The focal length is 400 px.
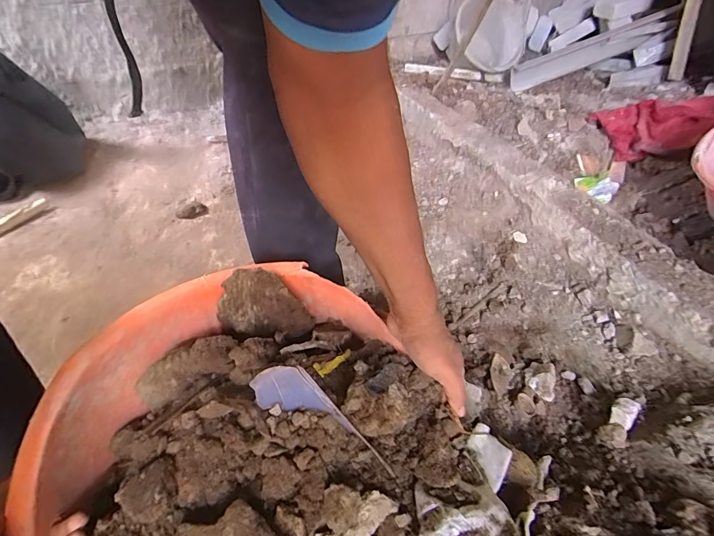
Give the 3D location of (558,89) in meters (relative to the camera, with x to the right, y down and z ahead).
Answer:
(0.672, -0.596, 1.331)

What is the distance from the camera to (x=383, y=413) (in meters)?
0.373

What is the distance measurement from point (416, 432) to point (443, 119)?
0.872 m

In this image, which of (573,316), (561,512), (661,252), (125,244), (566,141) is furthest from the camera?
(566,141)

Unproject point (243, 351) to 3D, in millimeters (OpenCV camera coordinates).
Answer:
(-121, 89, 424)

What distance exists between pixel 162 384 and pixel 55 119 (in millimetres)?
1054

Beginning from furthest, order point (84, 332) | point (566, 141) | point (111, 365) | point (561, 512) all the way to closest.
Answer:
point (566, 141) → point (84, 332) → point (111, 365) → point (561, 512)

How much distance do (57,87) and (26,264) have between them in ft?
2.257

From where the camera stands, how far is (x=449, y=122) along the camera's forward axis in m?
1.031

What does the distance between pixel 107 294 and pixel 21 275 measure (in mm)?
212

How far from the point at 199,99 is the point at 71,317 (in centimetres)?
92.2

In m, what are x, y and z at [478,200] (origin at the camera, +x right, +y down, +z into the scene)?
(0.261, -0.146, 0.856)

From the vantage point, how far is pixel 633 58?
4.197ft

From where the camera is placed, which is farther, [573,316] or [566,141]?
[566,141]

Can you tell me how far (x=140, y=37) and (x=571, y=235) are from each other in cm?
133.4

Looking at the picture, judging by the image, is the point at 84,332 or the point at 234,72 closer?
the point at 234,72

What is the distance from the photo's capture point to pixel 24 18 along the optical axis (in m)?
1.106

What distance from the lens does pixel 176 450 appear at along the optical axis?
38.8cm

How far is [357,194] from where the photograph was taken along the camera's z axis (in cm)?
33.6

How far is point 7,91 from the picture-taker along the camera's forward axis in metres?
1.003

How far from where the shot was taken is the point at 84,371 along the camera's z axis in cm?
40.4

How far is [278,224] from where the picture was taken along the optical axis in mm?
537

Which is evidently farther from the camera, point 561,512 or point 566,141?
point 566,141
